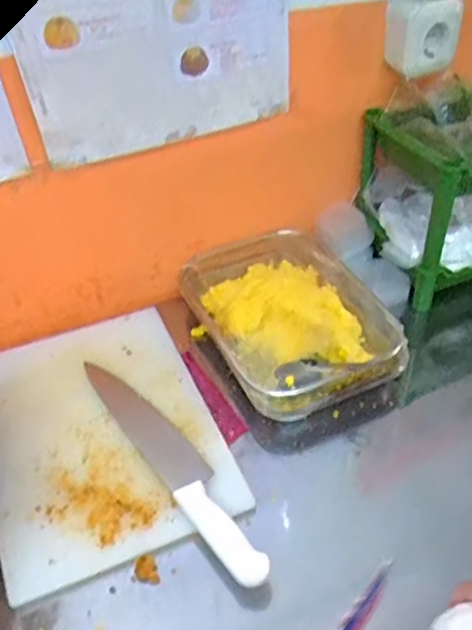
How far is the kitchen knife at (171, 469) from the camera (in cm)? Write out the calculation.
Opposite edges: (95, 364), (261, 586)
Real span across the view ≈ 30.2 cm
Span in the image = sqrt((261 - 95)^2 + (586 - 364)^2) = 277 px
Focal length ≈ 600 px
Depth = focal length * real span / span in the image = 600 * 30.2 / 277 = 65.4 cm
